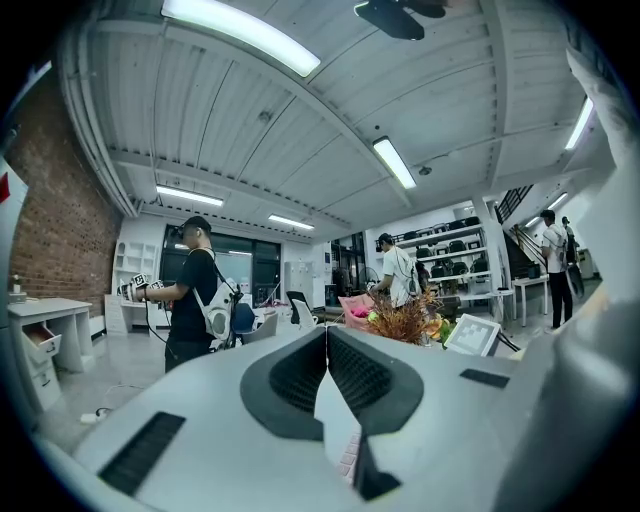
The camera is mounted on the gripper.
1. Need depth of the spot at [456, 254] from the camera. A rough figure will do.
2.4 m
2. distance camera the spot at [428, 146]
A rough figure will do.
1.7 m
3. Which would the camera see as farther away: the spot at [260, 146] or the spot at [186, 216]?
The spot at [186, 216]
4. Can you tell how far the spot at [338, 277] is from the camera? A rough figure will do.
5.4 m
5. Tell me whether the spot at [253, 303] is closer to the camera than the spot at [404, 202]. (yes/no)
No
